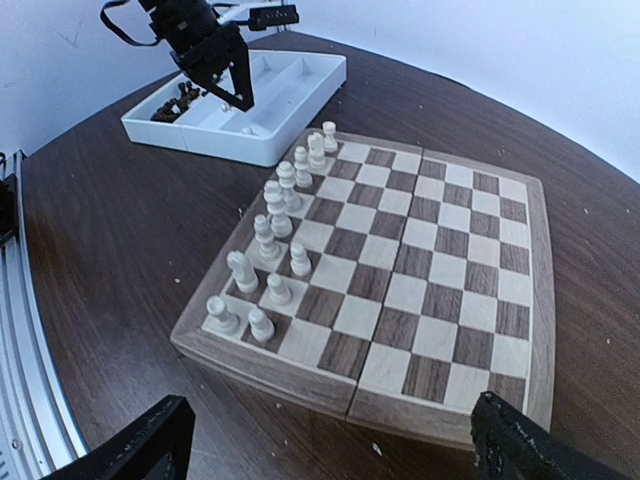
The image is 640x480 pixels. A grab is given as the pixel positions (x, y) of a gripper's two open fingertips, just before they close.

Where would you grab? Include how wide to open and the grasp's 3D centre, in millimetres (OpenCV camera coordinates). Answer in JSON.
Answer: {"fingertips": [[263, 306], [264, 351]], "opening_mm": 36, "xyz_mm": [-43, 63, 230]}

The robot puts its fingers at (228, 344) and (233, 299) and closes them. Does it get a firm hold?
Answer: Yes

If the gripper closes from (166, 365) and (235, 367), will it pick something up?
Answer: No

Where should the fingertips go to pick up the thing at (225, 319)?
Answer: [[203, 322], [249, 319]]

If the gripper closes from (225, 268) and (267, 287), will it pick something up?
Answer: Yes

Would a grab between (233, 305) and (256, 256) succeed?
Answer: Yes

